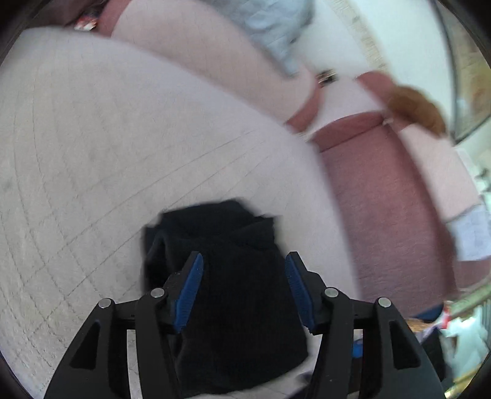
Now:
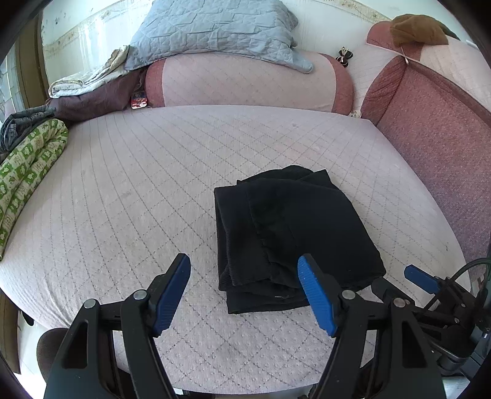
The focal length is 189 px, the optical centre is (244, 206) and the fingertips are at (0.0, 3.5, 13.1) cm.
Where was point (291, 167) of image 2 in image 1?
[231, 202]
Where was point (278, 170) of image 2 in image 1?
[215, 203]
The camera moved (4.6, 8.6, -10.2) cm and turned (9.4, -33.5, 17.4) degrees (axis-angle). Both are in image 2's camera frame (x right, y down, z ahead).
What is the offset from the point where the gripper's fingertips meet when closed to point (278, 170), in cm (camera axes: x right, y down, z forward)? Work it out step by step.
Same point in image 1: (215, 203)
Lens distortion: small
With the camera's turn undone = (215, 203) rotated by (-9.4, 33.5, -17.4) degrees = (336, 227)
Parallax in x = 336 - 278 = 58 px
Pixels from centre = 336 - 244 = 92 px
Depth = (focal length * move right - pixels from centre * move ahead) / parallax = (189 * 4.6 - 92 * (-10.2)) / 58 = (869.4 - (-938.4)) / 58 = 1807.8 / 58 = 31.2 cm
Right of the camera ≈ 5.8 cm
Down from the camera ≈ -6.1 cm
Offset = (right, down, depth) - fingertips = (5.8, -6.1, 31.2) - (0.0, 3.5, 13.1) = (5.8, -9.6, 18.1) cm
Is that point where the fingertips would close? no
